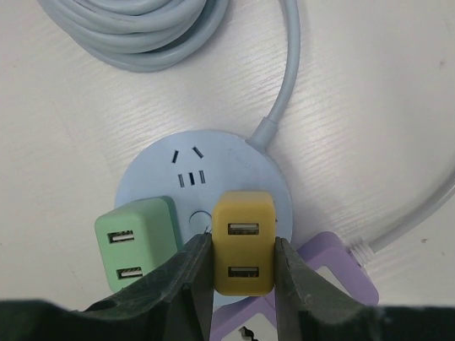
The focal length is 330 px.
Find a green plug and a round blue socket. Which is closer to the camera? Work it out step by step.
Green plug: at (138, 235), depth ≈ 15.3 cm
Round blue socket: at (190, 166), depth ≈ 18.5 cm
Compare the depths: 15.3 < 18.5
Answer: green plug
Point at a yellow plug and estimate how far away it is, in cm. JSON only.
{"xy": [245, 214], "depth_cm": 13.7}
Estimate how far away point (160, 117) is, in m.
0.21
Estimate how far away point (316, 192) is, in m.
0.21
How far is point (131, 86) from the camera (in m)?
0.21
